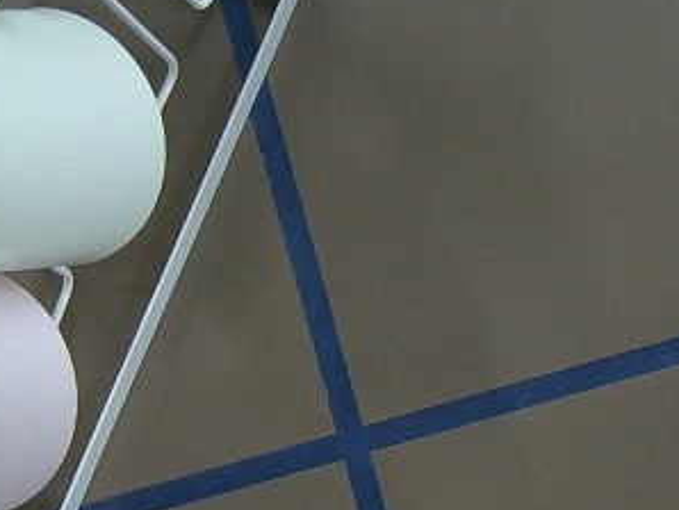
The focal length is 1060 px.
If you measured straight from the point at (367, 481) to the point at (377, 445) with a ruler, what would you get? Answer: approx. 14 millimetres
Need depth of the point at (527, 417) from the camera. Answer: approx. 381 millimetres
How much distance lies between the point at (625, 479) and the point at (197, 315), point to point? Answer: approx. 169 millimetres
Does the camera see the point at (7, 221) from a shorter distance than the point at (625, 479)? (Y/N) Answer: Y
